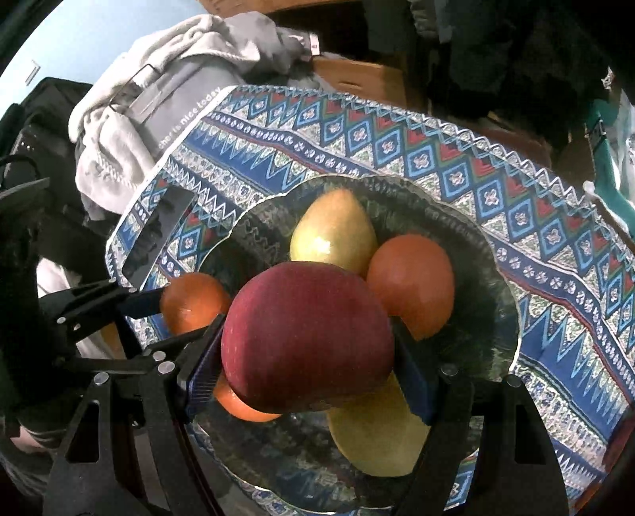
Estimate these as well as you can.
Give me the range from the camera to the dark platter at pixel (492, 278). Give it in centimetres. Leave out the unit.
14.8

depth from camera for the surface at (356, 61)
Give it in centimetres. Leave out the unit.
52.0

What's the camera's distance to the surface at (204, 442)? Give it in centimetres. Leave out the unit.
16.5

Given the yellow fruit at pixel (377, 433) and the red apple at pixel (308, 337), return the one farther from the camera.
yellow fruit

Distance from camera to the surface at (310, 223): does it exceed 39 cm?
No

